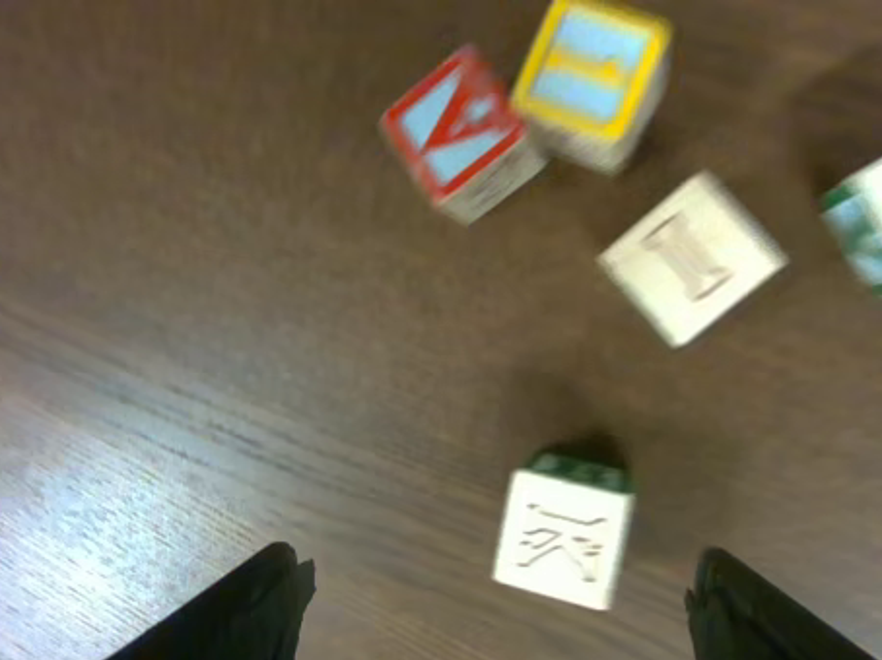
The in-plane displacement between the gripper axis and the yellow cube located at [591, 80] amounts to 0.9 inches right and 2.6 inches up.
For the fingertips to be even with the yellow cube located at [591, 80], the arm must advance 3.9 inches.
